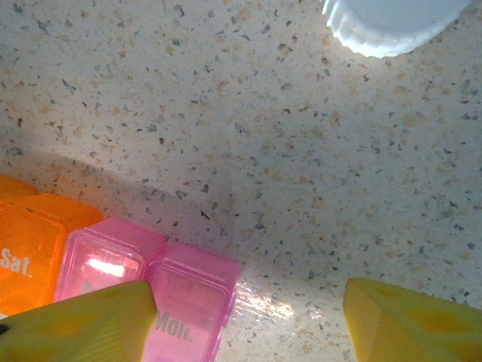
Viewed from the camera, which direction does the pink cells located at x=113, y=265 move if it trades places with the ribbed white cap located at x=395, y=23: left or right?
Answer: right
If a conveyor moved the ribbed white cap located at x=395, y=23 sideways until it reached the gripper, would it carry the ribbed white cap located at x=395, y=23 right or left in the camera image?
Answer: left
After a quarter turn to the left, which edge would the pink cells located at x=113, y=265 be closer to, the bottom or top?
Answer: bottom
